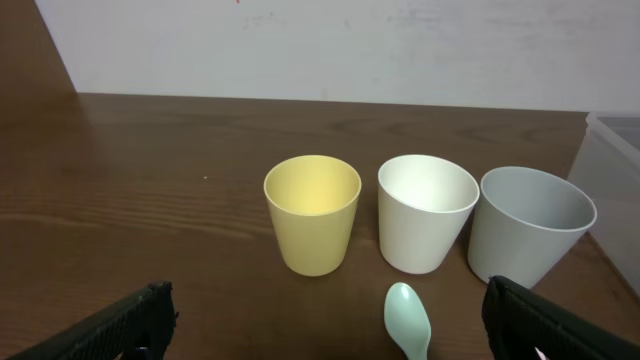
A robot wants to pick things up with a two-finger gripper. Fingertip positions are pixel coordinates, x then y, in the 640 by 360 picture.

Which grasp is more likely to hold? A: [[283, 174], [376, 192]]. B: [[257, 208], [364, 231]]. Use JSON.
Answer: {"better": "B", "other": "slips"}

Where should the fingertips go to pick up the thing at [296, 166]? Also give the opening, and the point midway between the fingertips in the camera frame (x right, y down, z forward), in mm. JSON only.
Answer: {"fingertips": [[262, 198], [356, 237]], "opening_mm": 88, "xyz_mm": [-12, 28, 259]}

